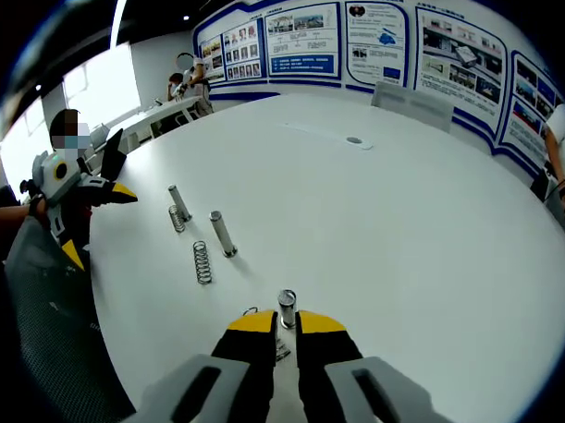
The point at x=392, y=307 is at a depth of 14.9 cm.
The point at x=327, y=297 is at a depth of 16.7 cm.
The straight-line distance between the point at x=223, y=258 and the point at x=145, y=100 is 434.9 cm.
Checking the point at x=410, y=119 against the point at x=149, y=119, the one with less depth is the point at x=410, y=119.
